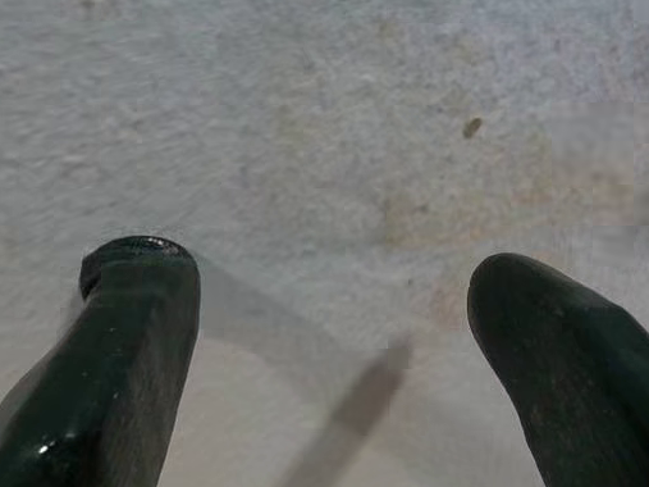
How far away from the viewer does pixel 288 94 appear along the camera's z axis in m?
0.091

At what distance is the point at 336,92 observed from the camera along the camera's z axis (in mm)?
94

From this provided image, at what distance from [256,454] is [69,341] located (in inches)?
3.98

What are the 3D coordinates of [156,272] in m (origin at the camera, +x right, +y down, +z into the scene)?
(-0.029, 0.005, 0.089)

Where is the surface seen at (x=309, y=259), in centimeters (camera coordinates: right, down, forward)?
(-0.3, 0.4, 11.4)

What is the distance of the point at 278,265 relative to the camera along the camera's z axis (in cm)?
11.3

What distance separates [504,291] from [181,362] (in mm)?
63

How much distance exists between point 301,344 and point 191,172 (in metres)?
0.055

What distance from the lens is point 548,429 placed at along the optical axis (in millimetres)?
78

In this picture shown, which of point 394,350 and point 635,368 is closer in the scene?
point 635,368

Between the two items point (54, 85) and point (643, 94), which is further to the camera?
point (643, 94)

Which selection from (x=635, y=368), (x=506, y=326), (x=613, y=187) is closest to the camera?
(x=635, y=368)

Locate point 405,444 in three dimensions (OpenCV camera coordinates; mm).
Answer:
(27, 66, 173)

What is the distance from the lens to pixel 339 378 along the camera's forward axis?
143mm

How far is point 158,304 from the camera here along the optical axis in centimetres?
7.9

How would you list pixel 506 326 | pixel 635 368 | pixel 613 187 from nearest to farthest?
pixel 635 368 < pixel 506 326 < pixel 613 187

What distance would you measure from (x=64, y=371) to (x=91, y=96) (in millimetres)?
44

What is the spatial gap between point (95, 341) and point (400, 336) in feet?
0.292

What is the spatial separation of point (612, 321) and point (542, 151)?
54 mm

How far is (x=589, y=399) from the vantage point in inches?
2.66

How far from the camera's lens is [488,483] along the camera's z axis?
0.199 m

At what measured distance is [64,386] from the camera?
0.059 metres
